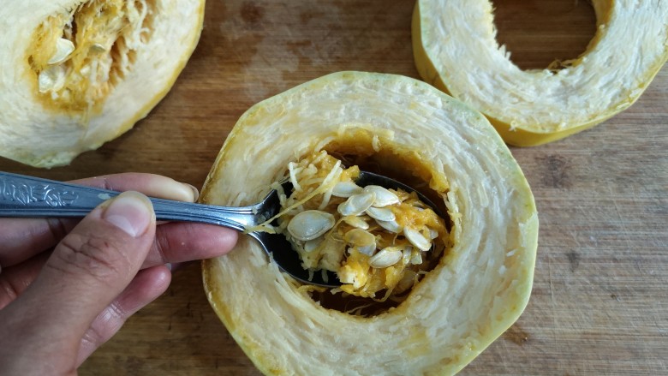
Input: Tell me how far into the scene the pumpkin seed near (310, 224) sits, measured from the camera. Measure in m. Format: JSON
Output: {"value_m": 0.241}
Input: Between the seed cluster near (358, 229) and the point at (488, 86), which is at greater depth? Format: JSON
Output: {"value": "point at (488, 86)"}
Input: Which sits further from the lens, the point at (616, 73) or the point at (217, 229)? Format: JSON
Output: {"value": "point at (616, 73)"}
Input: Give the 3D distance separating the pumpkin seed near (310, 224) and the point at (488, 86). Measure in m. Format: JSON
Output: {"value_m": 0.095}
